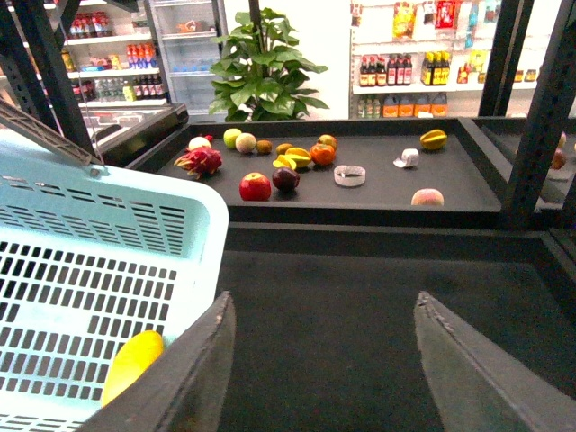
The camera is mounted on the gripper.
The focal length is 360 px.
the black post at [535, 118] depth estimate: 63 cm
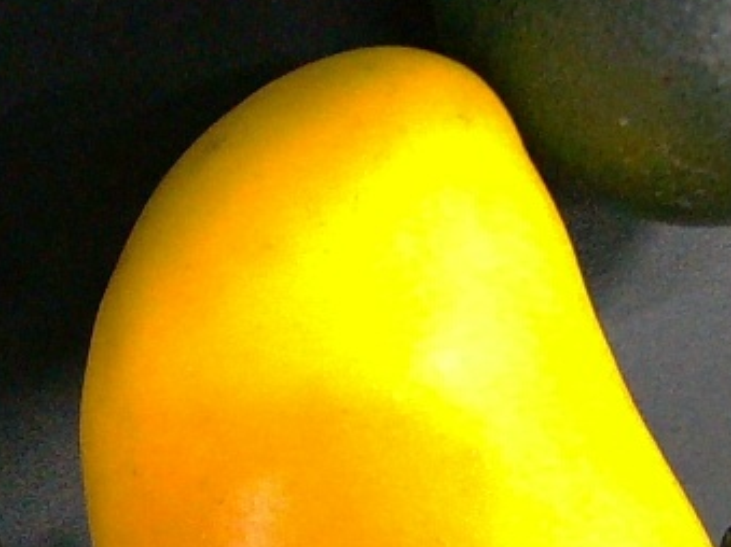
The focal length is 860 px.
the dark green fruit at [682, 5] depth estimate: 9 cm
